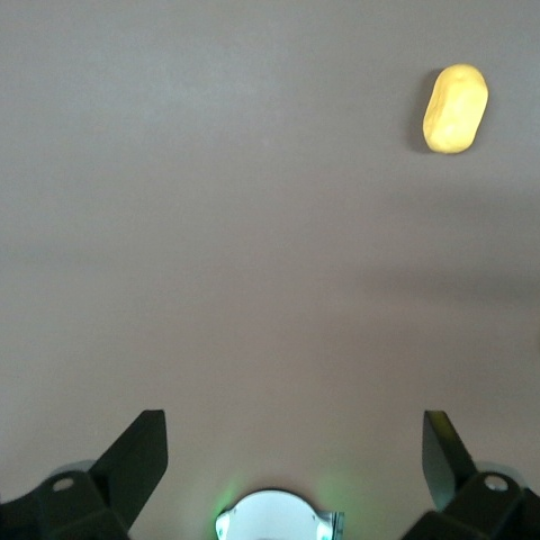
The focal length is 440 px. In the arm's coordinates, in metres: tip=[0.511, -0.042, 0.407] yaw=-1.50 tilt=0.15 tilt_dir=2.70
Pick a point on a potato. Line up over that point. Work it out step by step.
Potato: at (453, 108)
Where the gripper would land: (337, 253)
Gap right in the image ~ 0.127 m
Gap up in the image ~ 0.165 m
Image right, in the arm's axes = (cos(yaw), sin(yaw)) = (cos(-1.50), sin(-1.50)) = (0.071, -0.997)
Image up, in the arm's axes = (-sin(yaw), cos(yaw)) = (0.997, 0.071)
Move = gap right * image right + gap up * image up = 0.127 * (0.071, -0.997) + 0.165 * (0.997, 0.071) = (0.174, -0.115) m
New position = tip + move = (0.511, -0.042) + (0.174, -0.115) = (0.685, -0.157) m
Length of the move = sqrt(0.174**2 + (-0.115)**2) = 0.209 m
Lined up before the move (within 0.02 m)? 0.209 >= 0.02, so no
